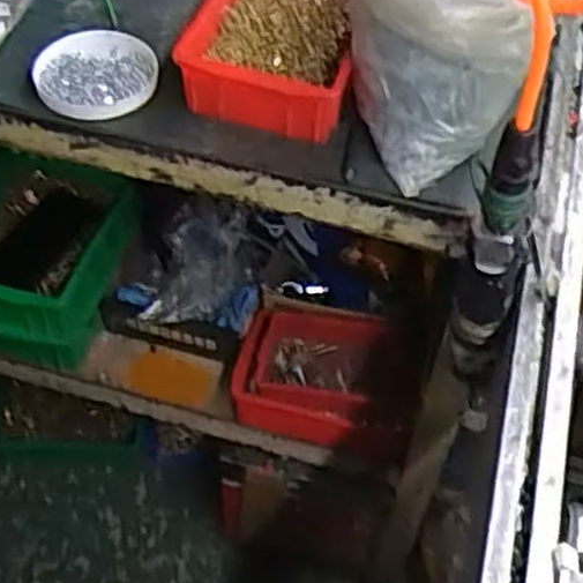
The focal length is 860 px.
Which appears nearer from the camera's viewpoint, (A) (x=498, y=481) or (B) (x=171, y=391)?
(A) (x=498, y=481)

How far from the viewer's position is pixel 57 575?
4.145ft

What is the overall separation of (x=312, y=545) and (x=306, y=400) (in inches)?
13.42

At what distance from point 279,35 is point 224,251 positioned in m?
0.374

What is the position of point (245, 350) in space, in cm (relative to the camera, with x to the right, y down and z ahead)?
(-5.2, 6.6, 96.8)

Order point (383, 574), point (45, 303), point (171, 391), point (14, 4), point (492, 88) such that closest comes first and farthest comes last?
1. point (492, 88)
2. point (14, 4)
3. point (45, 303)
4. point (171, 391)
5. point (383, 574)

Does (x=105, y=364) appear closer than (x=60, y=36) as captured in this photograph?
No

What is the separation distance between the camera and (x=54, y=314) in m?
0.908

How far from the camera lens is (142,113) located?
27.00 inches

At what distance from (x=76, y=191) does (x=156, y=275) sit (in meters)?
0.144

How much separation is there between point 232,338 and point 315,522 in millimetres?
272

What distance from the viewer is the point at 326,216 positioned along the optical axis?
2.195ft

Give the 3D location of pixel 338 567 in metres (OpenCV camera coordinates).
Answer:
(0.067, 0.389, 1.221)

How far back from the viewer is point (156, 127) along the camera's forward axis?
684 millimetres

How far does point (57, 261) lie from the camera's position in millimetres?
991

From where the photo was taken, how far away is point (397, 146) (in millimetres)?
656

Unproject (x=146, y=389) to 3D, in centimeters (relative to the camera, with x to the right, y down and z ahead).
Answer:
(-16.9, 11.4, 99.7)

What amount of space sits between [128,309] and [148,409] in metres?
0.120

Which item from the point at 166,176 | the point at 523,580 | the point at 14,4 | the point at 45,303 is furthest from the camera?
the point at 45,303

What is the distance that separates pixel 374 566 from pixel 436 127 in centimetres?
71.4

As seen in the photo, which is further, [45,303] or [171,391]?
[171,391]

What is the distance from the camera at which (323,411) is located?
92.5 centimetres

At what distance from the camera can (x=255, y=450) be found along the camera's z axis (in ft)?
3.289
